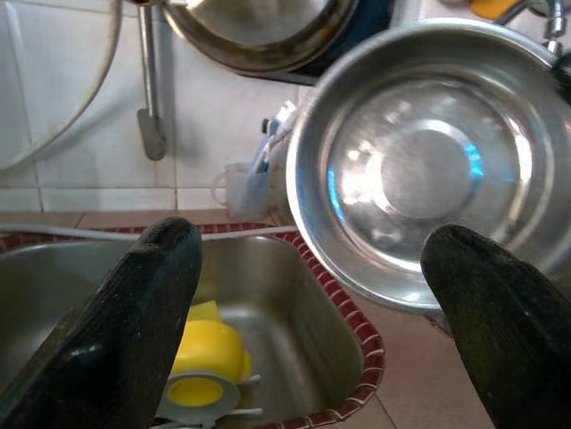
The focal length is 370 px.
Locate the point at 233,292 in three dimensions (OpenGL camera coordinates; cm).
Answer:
(-8.7, -12.8, -56.2)

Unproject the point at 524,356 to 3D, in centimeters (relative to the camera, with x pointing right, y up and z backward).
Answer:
(4.3, -2.6, -6.5)

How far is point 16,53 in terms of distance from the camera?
45.4cm

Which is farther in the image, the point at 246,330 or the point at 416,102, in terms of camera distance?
the point at 246,330

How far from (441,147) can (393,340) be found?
0.205m

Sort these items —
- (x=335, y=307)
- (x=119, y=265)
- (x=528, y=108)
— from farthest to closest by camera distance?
1. (x=335, y=307)
2. (x=528, y=108)
3. (x=119, y=265)

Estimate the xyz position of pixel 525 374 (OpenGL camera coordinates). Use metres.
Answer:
(0.043, -0.029, -0.064)

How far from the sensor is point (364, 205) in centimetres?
21.0

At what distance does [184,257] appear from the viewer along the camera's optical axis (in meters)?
0.087

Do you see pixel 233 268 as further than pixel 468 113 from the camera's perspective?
Yes

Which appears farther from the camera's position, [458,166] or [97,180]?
[97,180]

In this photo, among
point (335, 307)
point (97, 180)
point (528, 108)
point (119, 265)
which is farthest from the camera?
point (97, 180)

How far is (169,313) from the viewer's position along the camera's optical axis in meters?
0.077

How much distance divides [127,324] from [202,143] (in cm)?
52.3

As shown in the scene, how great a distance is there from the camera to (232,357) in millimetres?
407

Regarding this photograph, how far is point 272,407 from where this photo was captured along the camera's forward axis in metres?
0.426

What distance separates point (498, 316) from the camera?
7.2cm

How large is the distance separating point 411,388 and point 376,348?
0.164 ft

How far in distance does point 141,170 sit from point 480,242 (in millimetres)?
536

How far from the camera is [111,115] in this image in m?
0.506

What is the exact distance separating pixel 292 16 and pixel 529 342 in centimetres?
47.3

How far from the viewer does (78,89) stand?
0.484 metres

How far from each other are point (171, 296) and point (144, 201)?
20.64 inches
